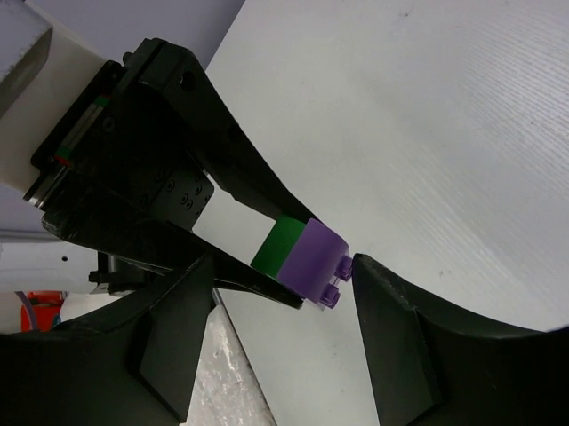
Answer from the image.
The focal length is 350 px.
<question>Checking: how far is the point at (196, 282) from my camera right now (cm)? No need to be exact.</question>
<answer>12 centimeters.</answer>
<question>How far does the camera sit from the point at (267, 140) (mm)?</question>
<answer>477 millimeters.</answer>
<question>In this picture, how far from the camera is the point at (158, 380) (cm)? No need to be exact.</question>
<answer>9 centimeters.</answer>
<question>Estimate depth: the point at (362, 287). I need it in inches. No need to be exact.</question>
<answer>5 inches.</answer>
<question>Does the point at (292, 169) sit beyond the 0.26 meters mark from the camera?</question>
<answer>Yes.</answer>
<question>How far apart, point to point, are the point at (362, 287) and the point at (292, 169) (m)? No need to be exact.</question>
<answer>0.32 meters.</answer>
